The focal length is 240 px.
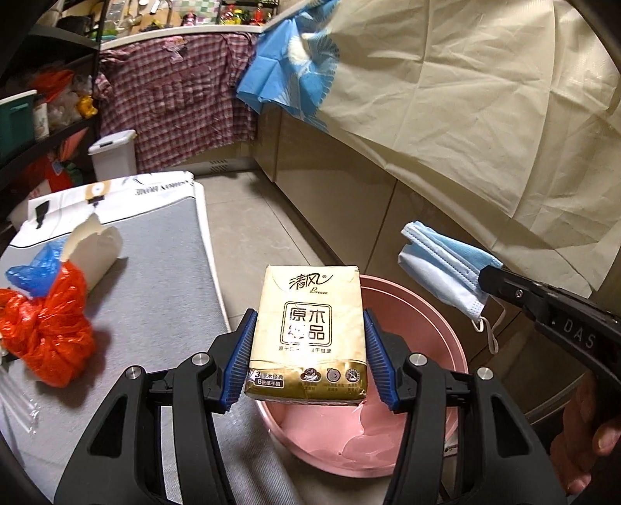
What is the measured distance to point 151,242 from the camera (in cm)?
24.8

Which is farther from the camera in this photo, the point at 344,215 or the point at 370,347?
the point at 344,215

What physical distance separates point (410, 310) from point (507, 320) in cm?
15.1

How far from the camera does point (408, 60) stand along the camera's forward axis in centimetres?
24.9

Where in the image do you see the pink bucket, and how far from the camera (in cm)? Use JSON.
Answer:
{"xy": [446, 330], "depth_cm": 26.1}

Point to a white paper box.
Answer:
(97,253)

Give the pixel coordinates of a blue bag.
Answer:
[35, 268]

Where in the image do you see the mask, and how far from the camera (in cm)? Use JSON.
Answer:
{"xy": [443, 268], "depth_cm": 16.3}

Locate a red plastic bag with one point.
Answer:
(47, 334)

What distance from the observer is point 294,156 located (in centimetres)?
74.5

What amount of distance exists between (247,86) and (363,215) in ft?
2.101

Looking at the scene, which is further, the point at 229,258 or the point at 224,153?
the point at 224,153

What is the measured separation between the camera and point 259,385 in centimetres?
8.6

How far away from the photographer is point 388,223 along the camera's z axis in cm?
43.7

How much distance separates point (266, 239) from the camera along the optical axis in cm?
81.7

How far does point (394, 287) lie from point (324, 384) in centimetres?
25.0

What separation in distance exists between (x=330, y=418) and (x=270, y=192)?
96.2 centimetres

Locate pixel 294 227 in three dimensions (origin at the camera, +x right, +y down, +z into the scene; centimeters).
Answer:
(-6.4, -9.6, 89.1)

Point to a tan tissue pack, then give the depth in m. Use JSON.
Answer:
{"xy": [309, 330], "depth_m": 0.102}

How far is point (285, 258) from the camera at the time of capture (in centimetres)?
75.2

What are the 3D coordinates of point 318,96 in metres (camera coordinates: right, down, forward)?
(0.016, -0.329, 0.424)

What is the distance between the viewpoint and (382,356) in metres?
0.081

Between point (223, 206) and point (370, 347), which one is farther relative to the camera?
point (223, 206)
